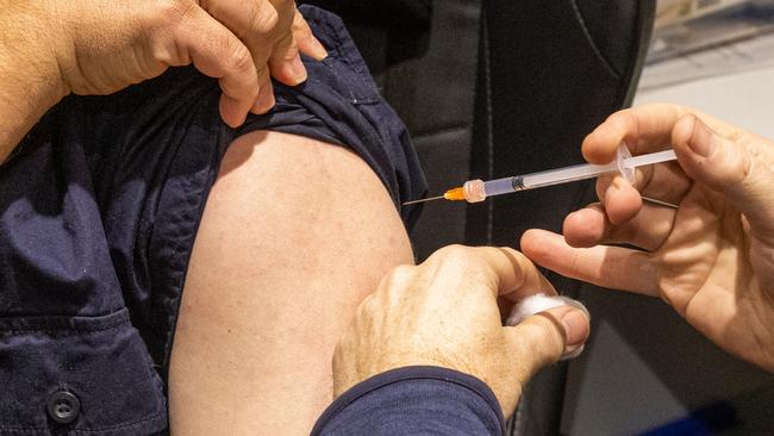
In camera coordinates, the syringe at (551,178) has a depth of 24 in.
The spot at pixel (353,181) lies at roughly 24 in from the camera.
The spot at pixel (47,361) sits 23 in from the camera.
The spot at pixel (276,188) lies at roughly 23 in from the camera.
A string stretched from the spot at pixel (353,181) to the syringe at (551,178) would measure 4 in.
